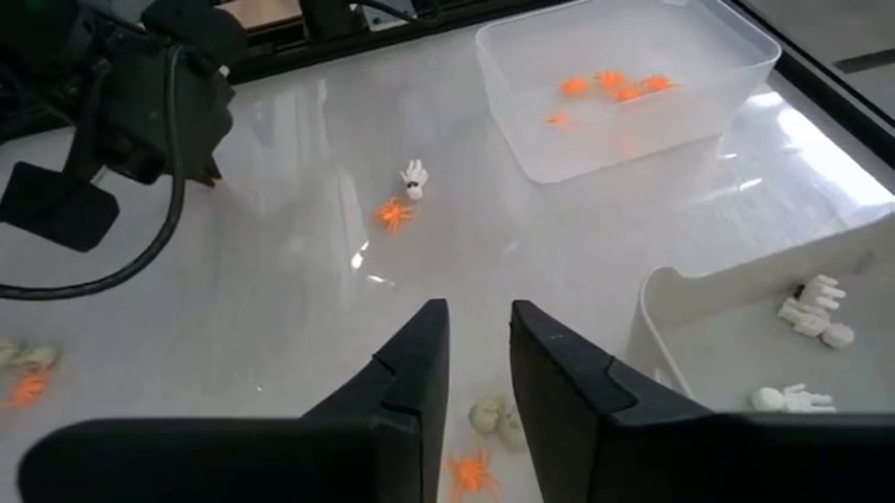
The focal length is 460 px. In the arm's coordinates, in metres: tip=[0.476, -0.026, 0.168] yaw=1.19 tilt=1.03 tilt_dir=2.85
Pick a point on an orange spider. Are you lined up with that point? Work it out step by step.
Orange spider: at (473, 481)
Where the gripper would land if lowered vertically: (509, 474)
Gap right in the picture ≈ -0.019 m
Gap up in the picture ≈ -0.003 m
Picture right, in the arm's axes = (cos(yaw), sin(yaw)) = (cos(1.19), sin(1.19)) = (0.372, 0.928)
Picture up, in the arm's axes = (-sin(yaw), cos(yaw)) = (-0.928, 0.372)
Move = gap right * picture right + gap up * picture up = -0.019 * (0.372, 0.928) + (-0.003) * (-0.928, 0.372) = (-0.004, -0.019) m
Target = tip + move = (0.476, -0.026) + (-0.004, -0.019) = (0.472, -0.045) m
Distance to move = sqrt((-0.004)^2 + (-0.019)^2) = 0.019 m
Lined up (within 0.02 m)? 0.019 < 0.02, so yes
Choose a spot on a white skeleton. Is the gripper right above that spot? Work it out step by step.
White skeleton: at (414, 176)
Where the gripper would land if lowered vertically: (509, 474)
Gap right in the picture ≈ -0.055 m
Gap up in the picture ≈ 0.206 m
Picture right, in the arm's axes = (cos(yaw), sin(yaw)) = (cos(1.19), sin(1.19)) = (0.372, 0.928)
Picture up, in the arm's axes = (-sin(yaw), cos(yaw)) = (-0.928, 0.372)
Move = gap right * picture right + gap up * picture up = -0.055 * (0.372, 0.928) + 0.206 * (-0.928, 0.372) = (-0.212, 0.026) m
Target = tip + move = (0.476, -0.026) + (-0.212, 0.026) = (0.264, 0.000) m
Distance to move = sqrt((-0.212)^2 + 0.026^2) = 0.214 m
Lined up (within 0.02 m)? 0.214 >= 0.02, so no
